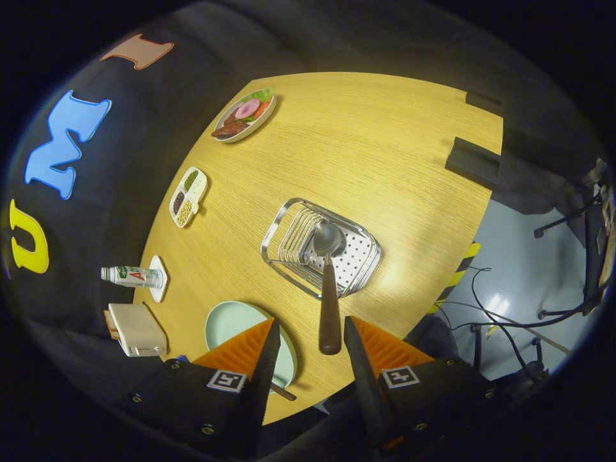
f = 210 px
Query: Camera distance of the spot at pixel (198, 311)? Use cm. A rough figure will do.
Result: About 39 cm.
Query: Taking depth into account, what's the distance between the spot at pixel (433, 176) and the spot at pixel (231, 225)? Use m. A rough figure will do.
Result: About 0.38 m.
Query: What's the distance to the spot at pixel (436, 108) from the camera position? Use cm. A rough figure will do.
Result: About 28 cm.
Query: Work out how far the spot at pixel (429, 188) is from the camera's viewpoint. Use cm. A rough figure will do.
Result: About 25 cm.
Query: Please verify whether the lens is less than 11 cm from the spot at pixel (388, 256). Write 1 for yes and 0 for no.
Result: 0
